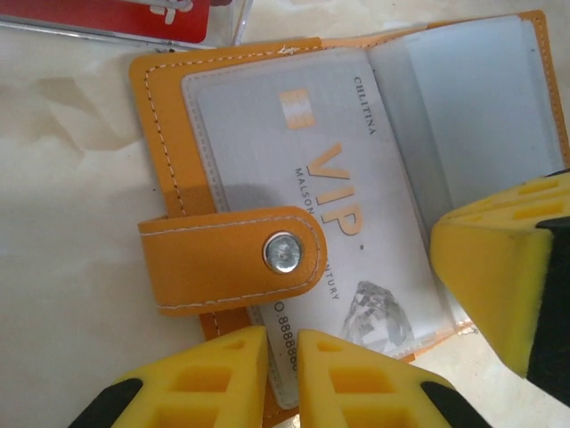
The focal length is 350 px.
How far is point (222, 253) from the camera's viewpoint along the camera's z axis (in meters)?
0.079

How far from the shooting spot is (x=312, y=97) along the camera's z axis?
0.335 feet

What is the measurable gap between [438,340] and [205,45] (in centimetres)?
11.3

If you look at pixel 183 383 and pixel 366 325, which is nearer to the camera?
pixel 183 383

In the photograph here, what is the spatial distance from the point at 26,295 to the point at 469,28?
0.157m

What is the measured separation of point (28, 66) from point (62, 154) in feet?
0.076

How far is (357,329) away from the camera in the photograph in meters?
0.098

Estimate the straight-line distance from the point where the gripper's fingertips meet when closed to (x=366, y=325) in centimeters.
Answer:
2.5

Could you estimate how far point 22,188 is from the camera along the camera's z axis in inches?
3.22

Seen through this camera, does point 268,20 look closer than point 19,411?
No

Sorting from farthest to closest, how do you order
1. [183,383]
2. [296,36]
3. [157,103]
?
[296,36] → [157,103] → [183,383]

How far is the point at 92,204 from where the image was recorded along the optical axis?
0.086 meters

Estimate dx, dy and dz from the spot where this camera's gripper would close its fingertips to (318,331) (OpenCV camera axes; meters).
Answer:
(0.010, -0.003, 0.001)

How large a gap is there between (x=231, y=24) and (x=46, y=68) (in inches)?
2.01

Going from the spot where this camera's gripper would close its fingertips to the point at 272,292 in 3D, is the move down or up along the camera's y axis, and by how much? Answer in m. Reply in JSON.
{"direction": "up", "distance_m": 0.017}

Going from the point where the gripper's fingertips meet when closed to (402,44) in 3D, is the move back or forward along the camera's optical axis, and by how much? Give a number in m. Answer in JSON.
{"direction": "forward", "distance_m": 0.020}

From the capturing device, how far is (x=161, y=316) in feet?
0.292

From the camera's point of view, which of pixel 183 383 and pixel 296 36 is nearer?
pixel 183 383

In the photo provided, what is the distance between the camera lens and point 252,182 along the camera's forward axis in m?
0.094

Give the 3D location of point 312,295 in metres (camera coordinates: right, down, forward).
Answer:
(0.009, 0.021, 0.095)

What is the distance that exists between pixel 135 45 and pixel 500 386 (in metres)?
0.162

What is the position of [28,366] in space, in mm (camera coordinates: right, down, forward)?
(-57, 34, 79)

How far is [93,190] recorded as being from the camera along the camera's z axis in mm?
87

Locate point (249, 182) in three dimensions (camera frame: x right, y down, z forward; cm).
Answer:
(-0.8, -0.9, 9.3)

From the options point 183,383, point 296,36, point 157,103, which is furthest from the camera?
point 296,36

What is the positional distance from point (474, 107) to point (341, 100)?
5.0 cm

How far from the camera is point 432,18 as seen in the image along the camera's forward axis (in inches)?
5.17
